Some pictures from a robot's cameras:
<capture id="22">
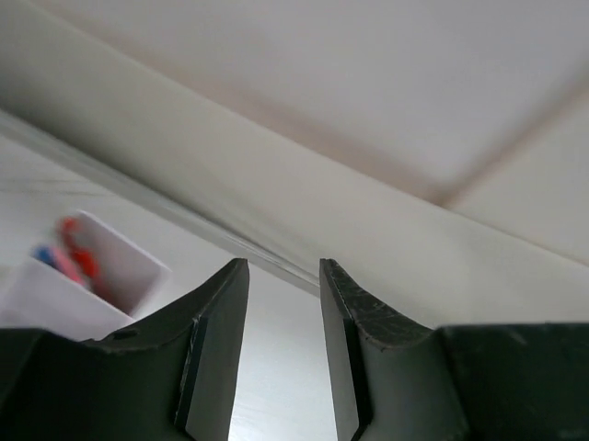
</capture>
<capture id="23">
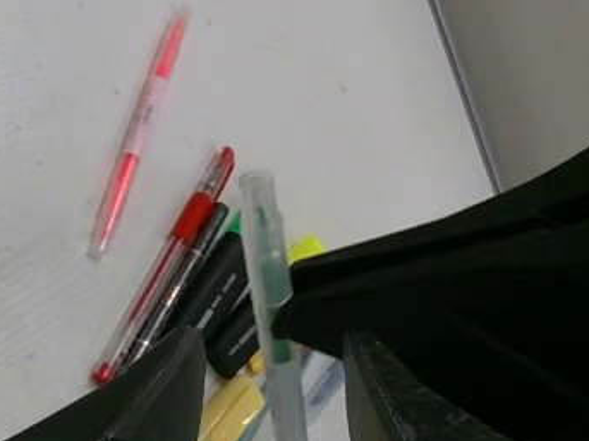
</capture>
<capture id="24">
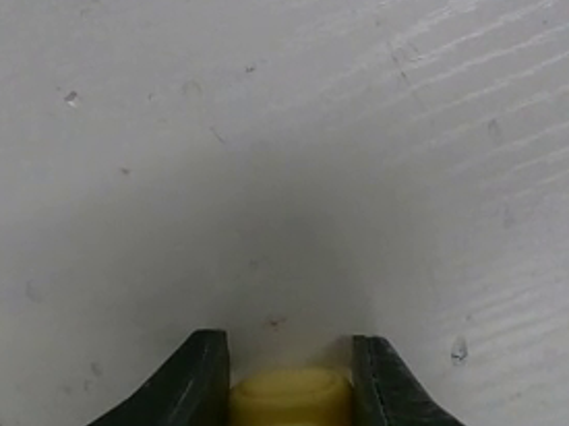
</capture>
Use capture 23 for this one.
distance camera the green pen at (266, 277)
About 16.1 cm.
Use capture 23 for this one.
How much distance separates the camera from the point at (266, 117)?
About 42.2 cm.
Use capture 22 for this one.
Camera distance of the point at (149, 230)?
About 48.6 cm.
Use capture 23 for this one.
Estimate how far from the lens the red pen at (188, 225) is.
About 34.7 cm.
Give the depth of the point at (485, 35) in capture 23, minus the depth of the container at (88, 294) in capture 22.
37.4 cm.
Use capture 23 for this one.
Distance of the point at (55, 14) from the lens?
About 32.4 cm.
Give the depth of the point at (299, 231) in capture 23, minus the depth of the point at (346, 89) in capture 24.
28.5 cm.
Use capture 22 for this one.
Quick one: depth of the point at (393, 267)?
About 57.7 cm.
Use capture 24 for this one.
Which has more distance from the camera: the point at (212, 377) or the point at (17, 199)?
The point at (17, 199).
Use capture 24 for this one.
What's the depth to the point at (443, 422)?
About 9.7 cm.
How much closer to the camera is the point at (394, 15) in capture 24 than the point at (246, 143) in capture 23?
26.9 cm.
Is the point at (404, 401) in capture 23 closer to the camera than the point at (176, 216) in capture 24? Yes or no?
Yes.
